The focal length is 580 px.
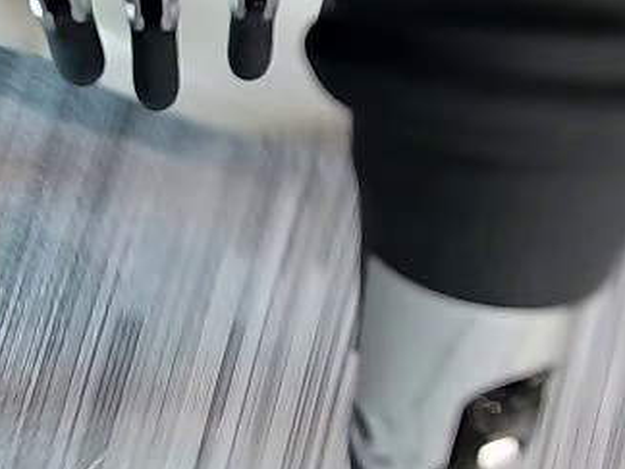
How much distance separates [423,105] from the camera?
0.063 meters

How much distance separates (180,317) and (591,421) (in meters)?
0.646

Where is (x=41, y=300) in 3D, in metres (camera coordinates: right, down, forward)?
(-0.255, 0.062, 0.529)

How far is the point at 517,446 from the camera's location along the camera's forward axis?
115mm

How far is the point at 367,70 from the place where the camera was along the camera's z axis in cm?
6.3

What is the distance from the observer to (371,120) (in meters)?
0.068

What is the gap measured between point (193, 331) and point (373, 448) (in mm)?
514

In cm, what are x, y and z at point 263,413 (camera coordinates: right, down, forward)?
(-5.6, 19.6, 66.5)

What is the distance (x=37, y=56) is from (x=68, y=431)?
359 mm

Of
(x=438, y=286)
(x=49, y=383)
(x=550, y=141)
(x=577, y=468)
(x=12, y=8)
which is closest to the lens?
(x=550, y=141)

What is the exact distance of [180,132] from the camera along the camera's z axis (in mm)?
585

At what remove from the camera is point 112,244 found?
0.559 metres

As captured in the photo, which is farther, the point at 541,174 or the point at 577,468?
the point at 577,468

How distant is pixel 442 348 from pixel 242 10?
4.30 inches

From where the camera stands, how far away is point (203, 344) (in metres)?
0.621

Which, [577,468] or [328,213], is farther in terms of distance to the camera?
[577,468]

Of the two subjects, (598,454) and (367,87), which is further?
(598,454)

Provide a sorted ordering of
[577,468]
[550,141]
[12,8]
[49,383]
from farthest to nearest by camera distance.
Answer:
[577,468]
[49,383]
[12,8]
[550,141]

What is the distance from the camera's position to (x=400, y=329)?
0.336 feet

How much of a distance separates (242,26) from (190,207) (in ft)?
1.466

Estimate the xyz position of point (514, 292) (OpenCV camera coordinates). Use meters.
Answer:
(0.026, 0.007, 0.085)

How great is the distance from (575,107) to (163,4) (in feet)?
0.445

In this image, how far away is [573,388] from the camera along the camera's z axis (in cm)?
91.5
